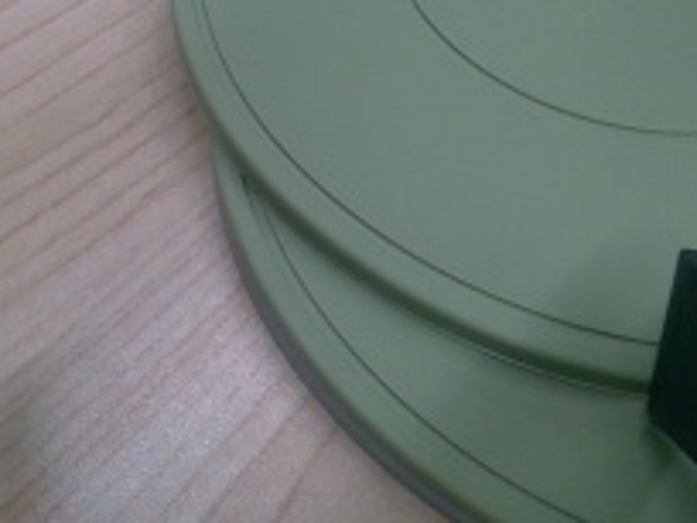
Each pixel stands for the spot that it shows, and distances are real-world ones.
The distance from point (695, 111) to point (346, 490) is 8.1 centimeters.
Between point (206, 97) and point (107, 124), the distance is 2.5 centimeters.
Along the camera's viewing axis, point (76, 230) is 12.1 centimeters out.
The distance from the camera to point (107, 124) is 13.0 centimeters.
